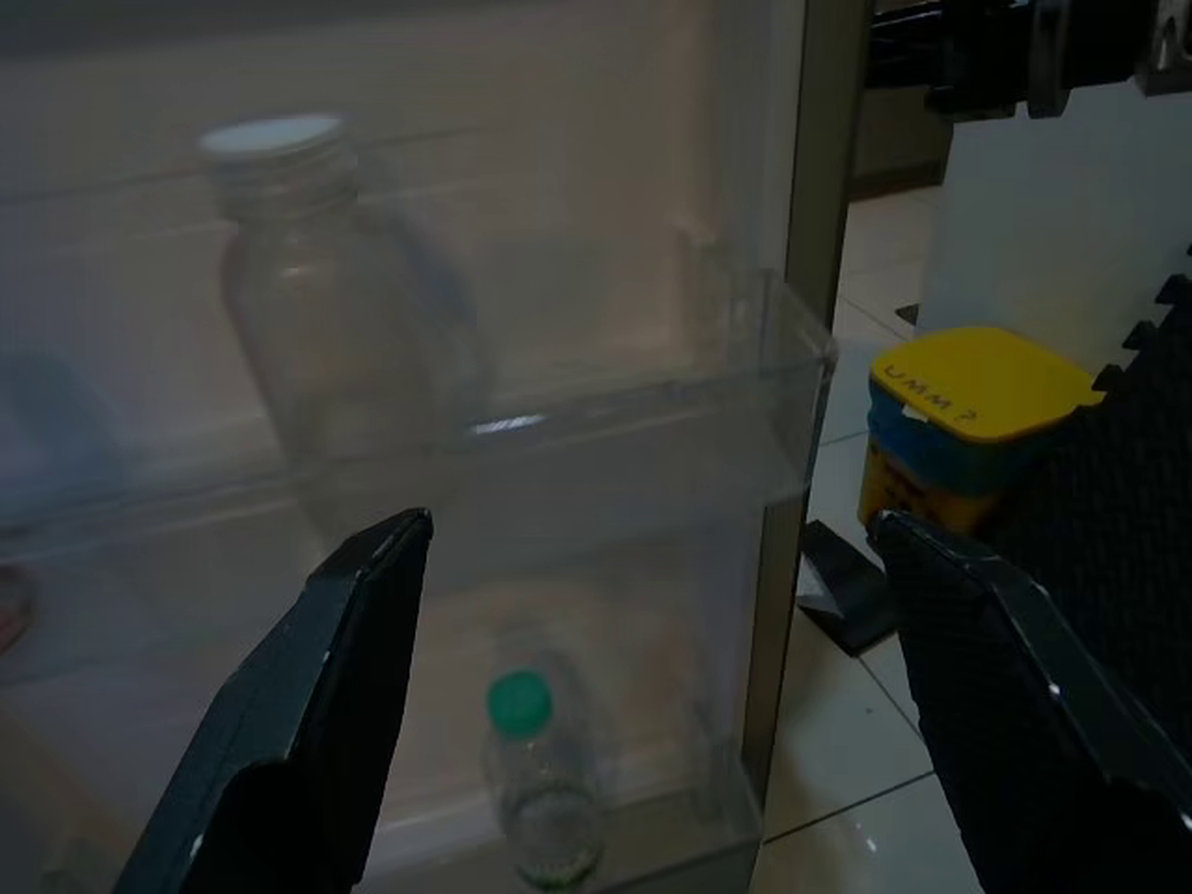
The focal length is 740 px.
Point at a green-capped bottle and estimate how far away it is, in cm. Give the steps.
Position in the image: (524, 783)
Endpoints: (495, 793), (592, 767)
Span in the image = √((592 - 495)² + (793 - 767)²) = 100 px
Real span ≈ 5.9 cm
Depth = focal length · real span / span in the image = 740 · 5.9 / 100 = 43.7 cm
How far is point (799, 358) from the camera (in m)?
0.267
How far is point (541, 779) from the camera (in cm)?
41.9
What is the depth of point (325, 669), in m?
0.072
